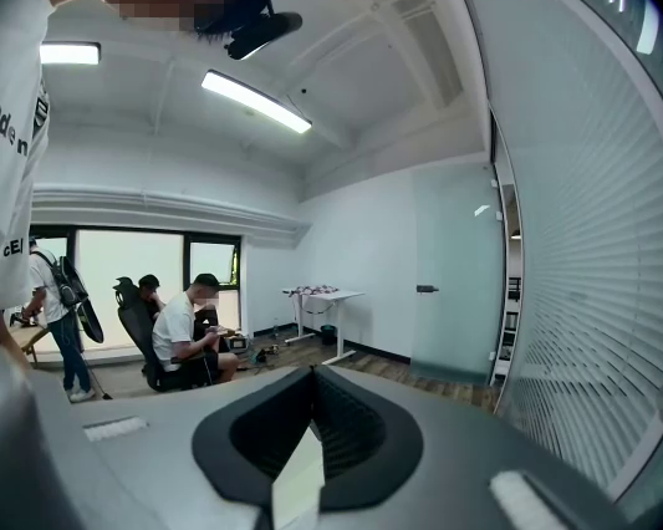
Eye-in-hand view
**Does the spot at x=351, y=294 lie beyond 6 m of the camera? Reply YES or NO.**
NO

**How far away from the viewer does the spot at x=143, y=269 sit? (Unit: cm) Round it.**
approx. 189 cm

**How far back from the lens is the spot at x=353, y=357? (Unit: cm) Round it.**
approx. 229 cm

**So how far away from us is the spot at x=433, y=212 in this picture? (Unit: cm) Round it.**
approx. 187 cm

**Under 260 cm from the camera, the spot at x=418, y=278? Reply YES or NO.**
YES

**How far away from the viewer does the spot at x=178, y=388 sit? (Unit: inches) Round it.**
approx. 35 in

